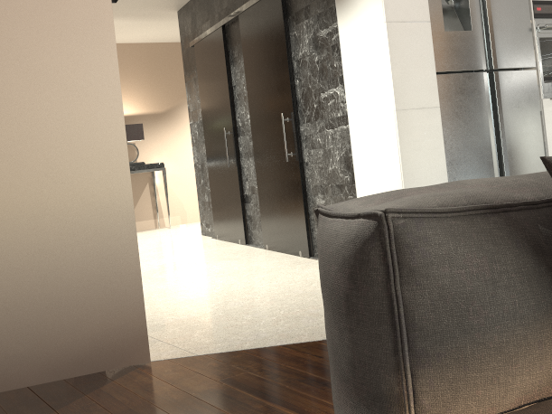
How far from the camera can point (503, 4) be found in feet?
16.0

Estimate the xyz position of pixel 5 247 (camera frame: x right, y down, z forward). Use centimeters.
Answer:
(-102, 15, 312)

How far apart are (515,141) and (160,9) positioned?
4915 mm

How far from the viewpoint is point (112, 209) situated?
325cm

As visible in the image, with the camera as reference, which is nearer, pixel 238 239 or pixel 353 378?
pixel 353 378

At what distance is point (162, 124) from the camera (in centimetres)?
1086

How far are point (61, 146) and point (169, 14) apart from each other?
6.05m

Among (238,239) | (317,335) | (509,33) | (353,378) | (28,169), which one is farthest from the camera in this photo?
(238,239)

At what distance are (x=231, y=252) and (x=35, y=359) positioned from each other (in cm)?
375

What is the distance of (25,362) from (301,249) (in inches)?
121

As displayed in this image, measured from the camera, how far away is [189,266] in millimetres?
6288

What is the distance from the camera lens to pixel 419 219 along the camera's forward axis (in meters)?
1.09

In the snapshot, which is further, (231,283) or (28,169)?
(231,283)

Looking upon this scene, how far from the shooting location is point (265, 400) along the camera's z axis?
2588mm

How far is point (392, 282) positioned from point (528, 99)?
4.24 metres

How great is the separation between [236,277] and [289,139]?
120cm

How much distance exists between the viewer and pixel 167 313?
436 centimetres

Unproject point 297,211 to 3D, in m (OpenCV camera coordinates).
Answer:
(0.16, 0.04, 5.98)

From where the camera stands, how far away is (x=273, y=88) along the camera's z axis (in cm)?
614

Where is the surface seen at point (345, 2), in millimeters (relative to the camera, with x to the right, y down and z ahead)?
(434, -1277, 4872)

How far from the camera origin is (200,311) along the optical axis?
14.1ft

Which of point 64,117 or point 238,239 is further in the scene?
point 238,239

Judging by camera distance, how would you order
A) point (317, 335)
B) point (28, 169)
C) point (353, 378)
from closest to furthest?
1. point (353, 378)
2. point (28, 169)
3. point (317, 335)
